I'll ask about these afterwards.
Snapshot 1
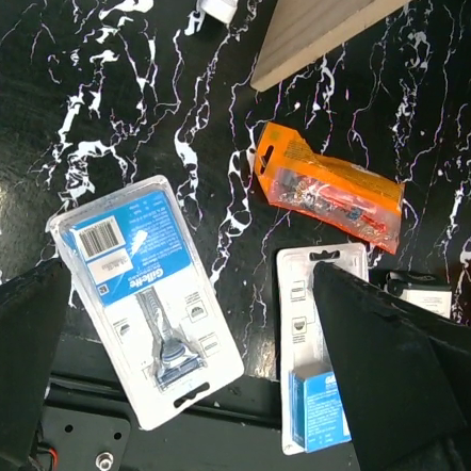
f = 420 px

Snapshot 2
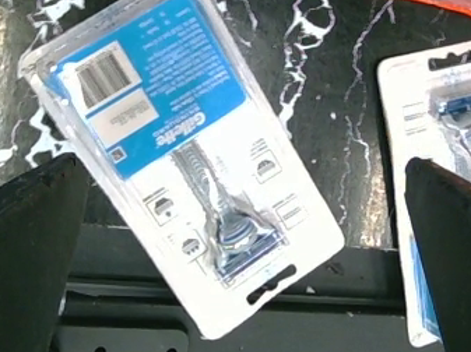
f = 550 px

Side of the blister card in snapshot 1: left.
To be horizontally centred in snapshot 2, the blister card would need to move right.
